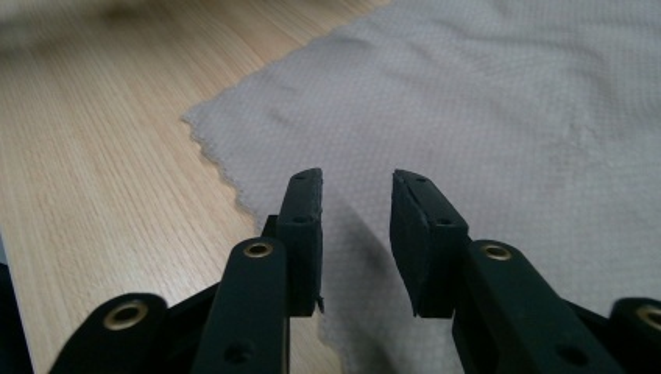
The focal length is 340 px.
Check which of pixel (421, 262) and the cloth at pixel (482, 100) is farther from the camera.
The cloth at pixel (482, 100)

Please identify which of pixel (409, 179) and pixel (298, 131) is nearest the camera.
Pixel (409, 179)

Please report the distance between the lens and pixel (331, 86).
Approx. 16.0 cm

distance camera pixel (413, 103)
Approx. 15.1 cm

